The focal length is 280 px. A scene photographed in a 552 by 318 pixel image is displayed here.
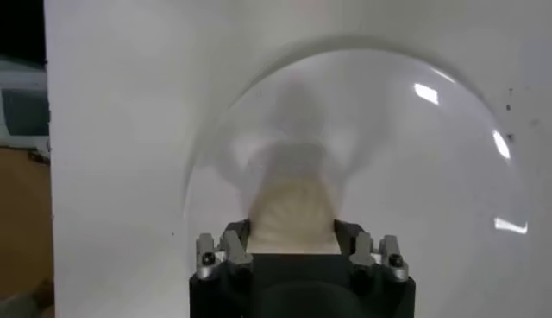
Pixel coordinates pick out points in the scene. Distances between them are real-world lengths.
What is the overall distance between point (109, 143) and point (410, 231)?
0.981 ft

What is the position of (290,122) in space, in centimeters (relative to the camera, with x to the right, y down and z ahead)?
(1.0, -3.5, 25.9)

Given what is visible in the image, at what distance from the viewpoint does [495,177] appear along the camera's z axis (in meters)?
0.271

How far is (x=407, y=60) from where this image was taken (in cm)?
26.1

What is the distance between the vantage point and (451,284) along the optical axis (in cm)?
28.1

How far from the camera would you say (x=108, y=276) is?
0.268m

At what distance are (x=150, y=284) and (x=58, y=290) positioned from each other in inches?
3.40

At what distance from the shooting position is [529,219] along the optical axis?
28.1 centimetres

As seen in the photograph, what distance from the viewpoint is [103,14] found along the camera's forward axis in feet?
0.835

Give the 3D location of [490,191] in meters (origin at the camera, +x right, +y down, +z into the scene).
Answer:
(0.205, 0.030, 0.272)

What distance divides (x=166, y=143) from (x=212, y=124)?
0.153ft

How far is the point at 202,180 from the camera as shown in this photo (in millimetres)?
257

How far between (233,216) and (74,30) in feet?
0.728

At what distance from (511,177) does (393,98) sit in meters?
0.143

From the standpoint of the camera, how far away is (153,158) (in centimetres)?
26.3

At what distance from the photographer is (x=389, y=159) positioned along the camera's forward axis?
0.269 meters

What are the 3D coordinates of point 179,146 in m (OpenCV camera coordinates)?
(-0.093, -0.013, 0.264)

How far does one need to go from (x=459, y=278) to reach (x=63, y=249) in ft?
1.267
